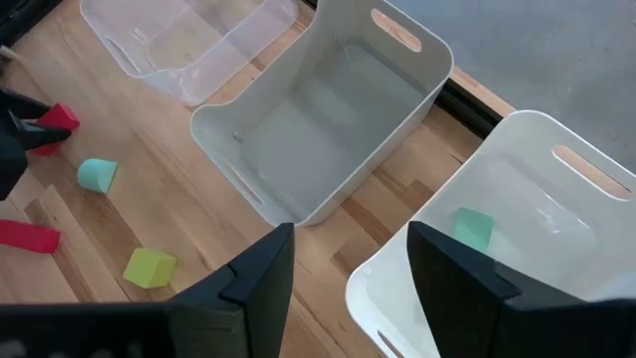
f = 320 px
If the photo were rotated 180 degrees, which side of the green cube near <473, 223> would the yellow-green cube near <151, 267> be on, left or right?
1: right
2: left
1
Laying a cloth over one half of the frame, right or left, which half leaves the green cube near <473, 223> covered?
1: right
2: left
1
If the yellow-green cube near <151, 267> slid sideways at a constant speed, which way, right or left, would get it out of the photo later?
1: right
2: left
1
